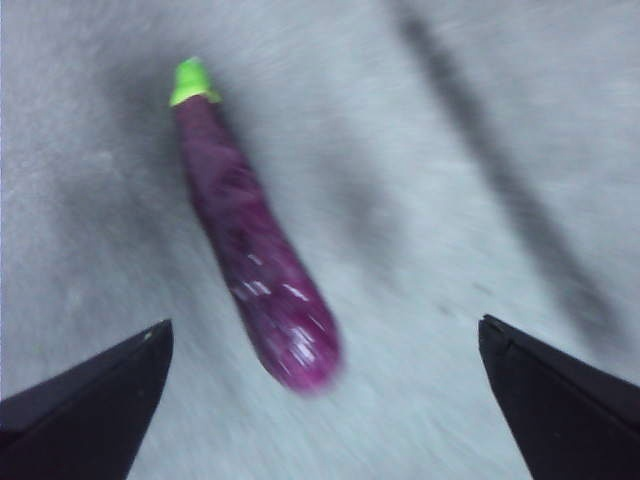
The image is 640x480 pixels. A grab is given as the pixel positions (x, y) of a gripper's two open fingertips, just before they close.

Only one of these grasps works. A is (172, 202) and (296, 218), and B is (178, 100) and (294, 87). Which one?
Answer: A

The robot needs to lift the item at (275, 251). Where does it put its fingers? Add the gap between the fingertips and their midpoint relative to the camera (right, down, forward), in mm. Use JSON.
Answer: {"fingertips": [[182, 242], [282, 199]], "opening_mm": 54, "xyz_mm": [-47, -10, 228]}

